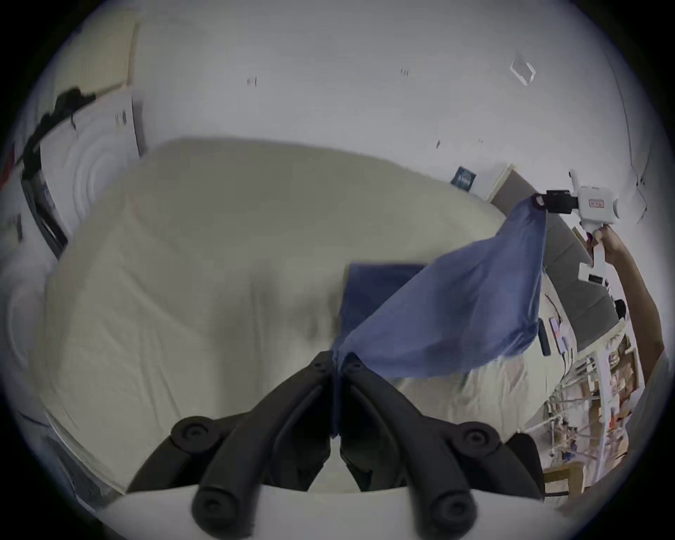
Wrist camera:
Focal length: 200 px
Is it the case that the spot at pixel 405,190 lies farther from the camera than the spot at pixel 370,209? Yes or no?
Yes
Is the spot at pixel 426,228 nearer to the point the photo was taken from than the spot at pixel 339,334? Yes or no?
No
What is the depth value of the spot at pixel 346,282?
35.8 cm
